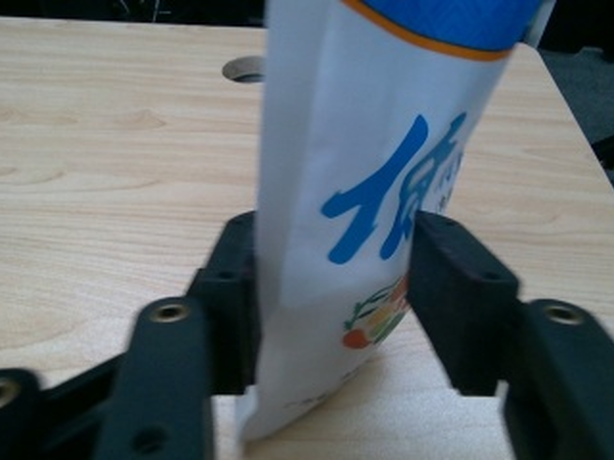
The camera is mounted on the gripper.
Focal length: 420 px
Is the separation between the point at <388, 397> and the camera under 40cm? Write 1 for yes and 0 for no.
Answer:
1
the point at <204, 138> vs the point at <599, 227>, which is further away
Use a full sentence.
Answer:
Seen from the camera, of the point at <204, 138> and the point at <599, 227> the further one is the point at <204, 138>.
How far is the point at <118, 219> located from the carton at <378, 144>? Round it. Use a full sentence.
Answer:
Measured in 3D, the distance from the point at <118, 219> to the carton at <378, 144> is 19cm.
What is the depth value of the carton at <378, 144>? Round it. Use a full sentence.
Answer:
Along the camera's viewing axis, the carton at <378, 144> is 9cm out.
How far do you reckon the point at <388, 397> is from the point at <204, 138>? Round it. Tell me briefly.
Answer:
Straight-line distance, the point at <388, 397> to the point at <204, 138>: 20cm.
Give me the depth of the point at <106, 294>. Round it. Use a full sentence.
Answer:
The range from the camera to the point at <106, 294> is 20cm.
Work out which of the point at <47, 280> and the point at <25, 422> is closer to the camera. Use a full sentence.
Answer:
In the comparison between the point at <47, 280> and the point at <25, 422>, the closer to the camera is the point at <25, 422>.
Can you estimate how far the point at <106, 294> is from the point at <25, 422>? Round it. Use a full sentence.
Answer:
From the point at <25, 422> to the point at <106, 294> it is 16cm.
